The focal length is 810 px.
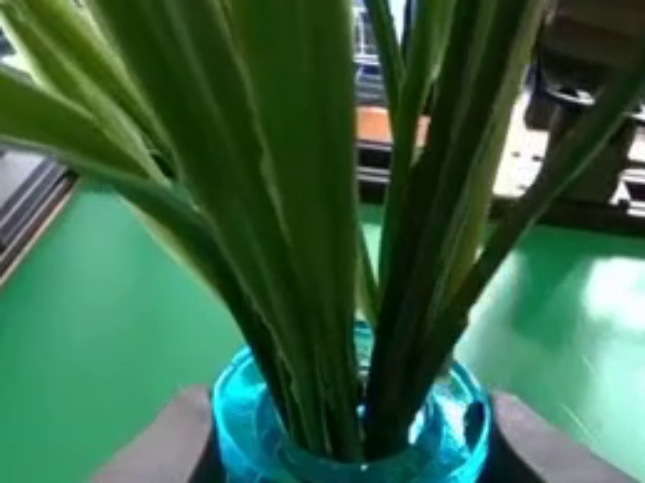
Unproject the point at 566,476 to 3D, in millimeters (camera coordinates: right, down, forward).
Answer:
(23, 23, 78)

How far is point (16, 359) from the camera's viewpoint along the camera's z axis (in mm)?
410

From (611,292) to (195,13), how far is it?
19.24 inches

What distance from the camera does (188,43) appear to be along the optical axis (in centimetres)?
6.9

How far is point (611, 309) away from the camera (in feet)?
1.64

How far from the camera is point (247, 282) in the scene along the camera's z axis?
0.08 metres

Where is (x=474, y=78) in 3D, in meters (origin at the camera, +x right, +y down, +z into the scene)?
(0.014, -0.015, 0.075)

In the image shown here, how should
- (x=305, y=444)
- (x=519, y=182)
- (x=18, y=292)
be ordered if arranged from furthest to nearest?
1. (x=519, y=182)
2. (x=18, y=292)
3. (x=305, y=444)

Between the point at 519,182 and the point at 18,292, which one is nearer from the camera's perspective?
the point at 18,292

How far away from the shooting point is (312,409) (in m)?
0.09

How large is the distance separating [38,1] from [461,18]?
0.04 metres

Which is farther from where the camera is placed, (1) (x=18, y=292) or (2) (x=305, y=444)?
(1) (x=18, y=292)

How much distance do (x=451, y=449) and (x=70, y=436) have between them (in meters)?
0.31

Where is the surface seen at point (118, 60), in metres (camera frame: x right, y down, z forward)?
(-0.019, -0.016, 0.073)

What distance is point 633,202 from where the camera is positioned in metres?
0.59

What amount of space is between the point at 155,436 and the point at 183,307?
38.3cm

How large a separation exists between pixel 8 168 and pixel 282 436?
2419 mm

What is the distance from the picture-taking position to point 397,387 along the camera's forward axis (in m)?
0.09

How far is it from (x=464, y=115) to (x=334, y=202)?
0.01 metres

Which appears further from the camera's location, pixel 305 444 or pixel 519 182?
pixel 519 182

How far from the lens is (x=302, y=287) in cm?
8.2

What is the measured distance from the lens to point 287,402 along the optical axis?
9.3 centimetres

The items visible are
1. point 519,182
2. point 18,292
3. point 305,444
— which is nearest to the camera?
point 305,444
